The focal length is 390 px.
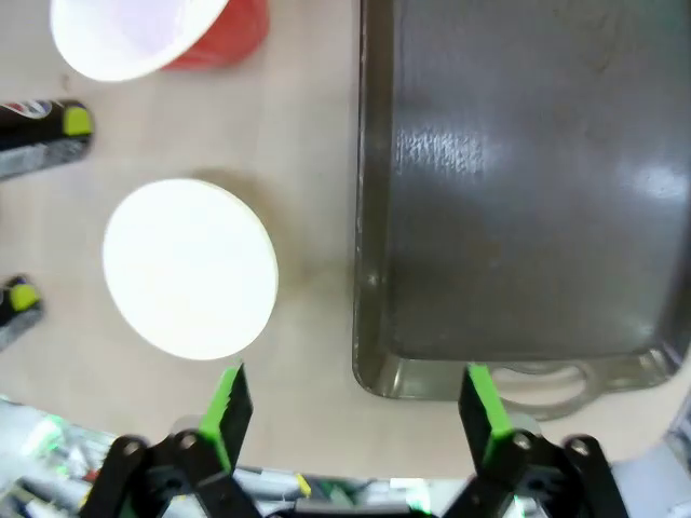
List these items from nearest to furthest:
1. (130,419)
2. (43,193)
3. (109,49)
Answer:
(109,49) → (43,193) → (130,419)

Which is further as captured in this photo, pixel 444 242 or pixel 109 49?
pixel 444 242

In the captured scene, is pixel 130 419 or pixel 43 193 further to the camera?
pixel 130 419

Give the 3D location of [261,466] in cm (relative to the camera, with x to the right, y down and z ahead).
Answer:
(-8.6, 19.1, 33.7)

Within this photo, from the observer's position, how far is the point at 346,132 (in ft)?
0.754

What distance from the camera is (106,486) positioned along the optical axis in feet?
0.232

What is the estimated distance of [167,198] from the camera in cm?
20.3

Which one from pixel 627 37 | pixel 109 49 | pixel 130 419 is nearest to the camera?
pixel 109 49

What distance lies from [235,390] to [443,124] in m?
0.186

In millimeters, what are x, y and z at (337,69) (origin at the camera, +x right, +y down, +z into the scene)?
(-8, -120, 217)

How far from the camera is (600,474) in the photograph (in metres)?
0.073

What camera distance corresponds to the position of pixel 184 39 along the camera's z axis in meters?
0.120

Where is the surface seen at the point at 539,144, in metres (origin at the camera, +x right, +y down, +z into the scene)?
(0.119, -0.079, 0.220)

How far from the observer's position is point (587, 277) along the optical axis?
249mm

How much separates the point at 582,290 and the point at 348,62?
0.225 meters

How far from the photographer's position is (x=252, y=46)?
20.3cm

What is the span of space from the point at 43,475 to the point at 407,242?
809 millimetres

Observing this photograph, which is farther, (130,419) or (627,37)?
(130,419)

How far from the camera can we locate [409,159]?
23.0 centimetres

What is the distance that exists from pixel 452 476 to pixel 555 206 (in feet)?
0.854

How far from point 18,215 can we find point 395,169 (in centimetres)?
33.0

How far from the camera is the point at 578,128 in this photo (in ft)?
0.702

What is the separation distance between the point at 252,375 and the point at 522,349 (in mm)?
210
